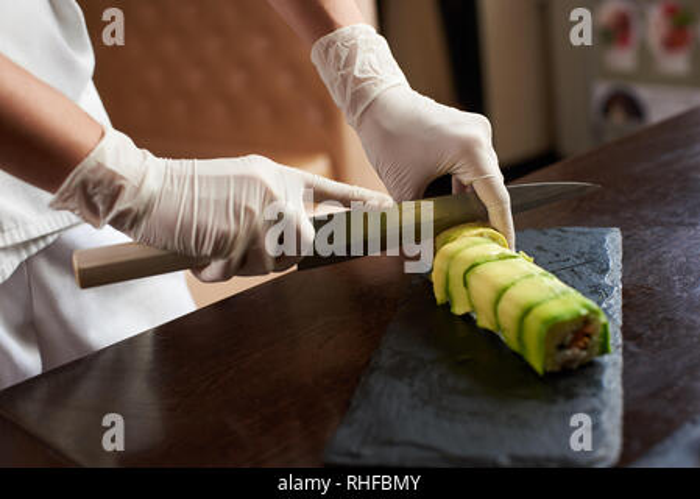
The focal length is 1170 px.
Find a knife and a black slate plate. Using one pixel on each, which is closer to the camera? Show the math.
Knife: at (392, 230), depth: about 83.6 cm
Black slate plate: at (488, 381), depth: about 74.2 cm
Comparison: 74.2 < 83.6
Answer: black slate plate
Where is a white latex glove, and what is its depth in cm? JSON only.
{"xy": [198, 205], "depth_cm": 80.9}
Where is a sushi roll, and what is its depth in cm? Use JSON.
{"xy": [518, 301], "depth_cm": 74.5}
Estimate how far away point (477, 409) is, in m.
0.717
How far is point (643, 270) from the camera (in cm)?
85.1
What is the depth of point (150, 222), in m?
0.809
